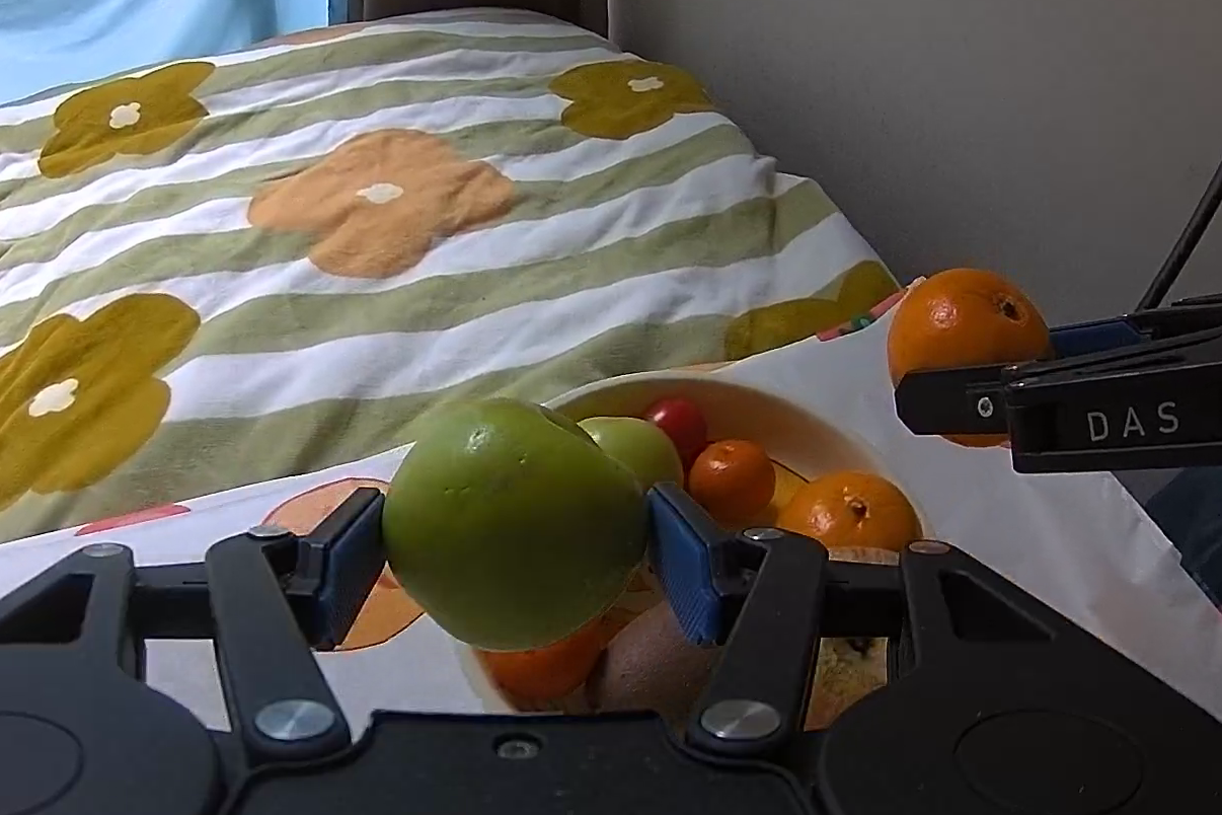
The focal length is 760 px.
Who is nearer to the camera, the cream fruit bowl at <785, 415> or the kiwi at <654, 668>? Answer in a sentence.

In this photo, of the cream fruit bowl at <785, 415> and the kiwi at <654, 668>, the one closer to the camera is the kiwi.

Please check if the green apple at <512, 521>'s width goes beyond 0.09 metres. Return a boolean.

False

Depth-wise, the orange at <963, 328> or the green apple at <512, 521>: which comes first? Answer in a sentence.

Checking the orange at <963, 328> against the green apple at <512, 521>, the one with less depth is the green apple.

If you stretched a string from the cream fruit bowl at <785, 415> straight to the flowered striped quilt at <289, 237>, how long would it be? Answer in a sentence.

Measured in 3D, the distance from the cream fruit bowl at <785, 415> to the flowered striped quilt at <289, 237> is 0.580 metres.

